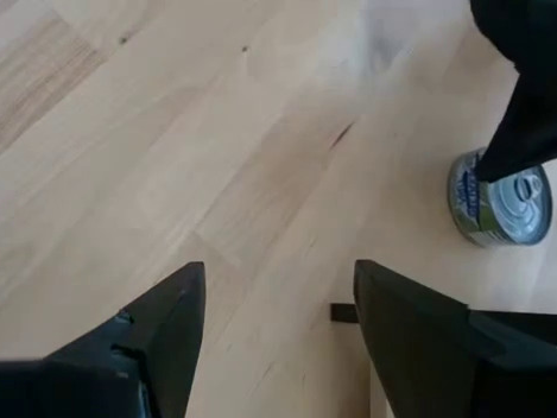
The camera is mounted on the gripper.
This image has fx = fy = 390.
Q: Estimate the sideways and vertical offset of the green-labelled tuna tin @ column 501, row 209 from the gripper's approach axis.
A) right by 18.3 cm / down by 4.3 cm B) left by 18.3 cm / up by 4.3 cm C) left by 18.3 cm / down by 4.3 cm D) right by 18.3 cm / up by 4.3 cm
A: A
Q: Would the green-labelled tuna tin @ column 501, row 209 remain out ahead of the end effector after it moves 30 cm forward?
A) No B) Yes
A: A
